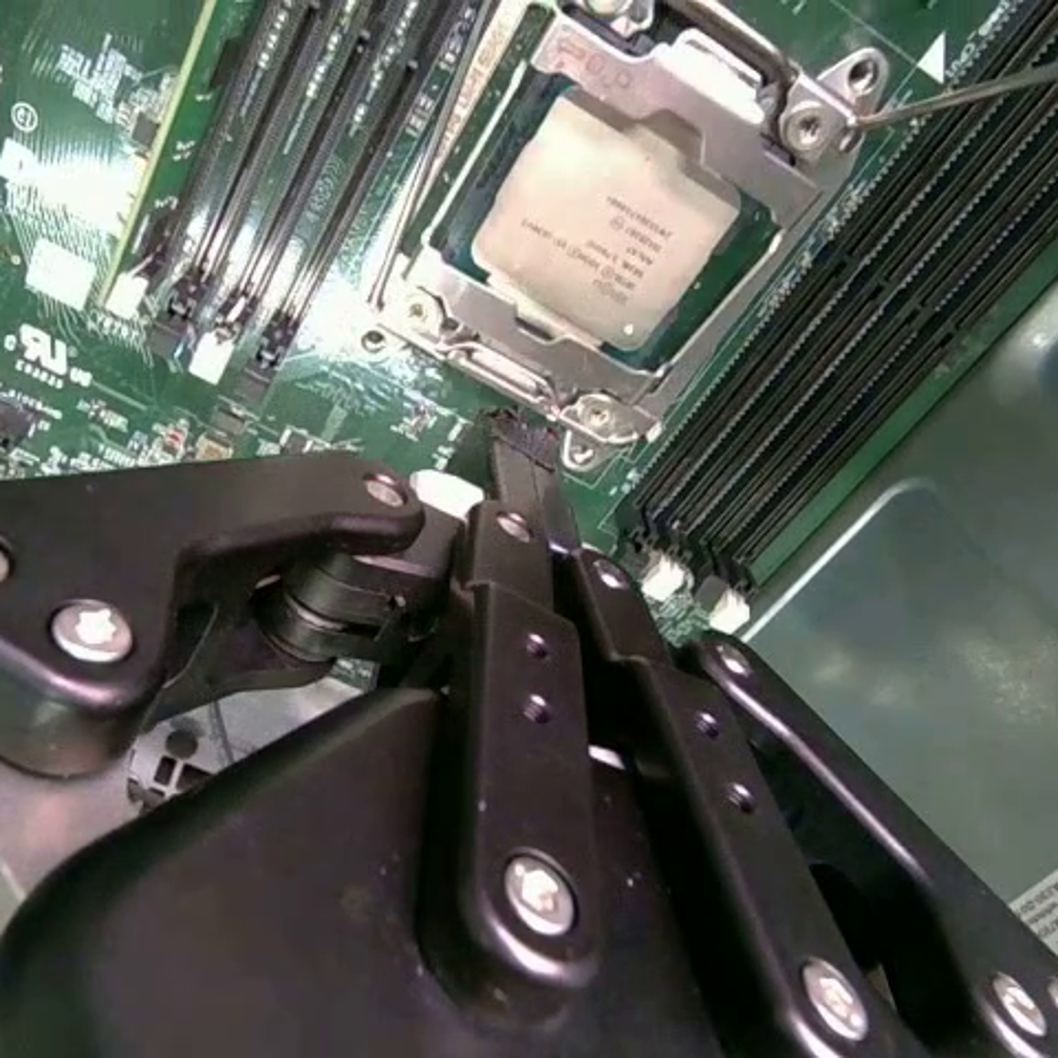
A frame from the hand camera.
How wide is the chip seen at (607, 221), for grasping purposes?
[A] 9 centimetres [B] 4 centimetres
B

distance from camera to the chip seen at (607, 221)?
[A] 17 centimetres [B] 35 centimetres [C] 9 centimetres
A

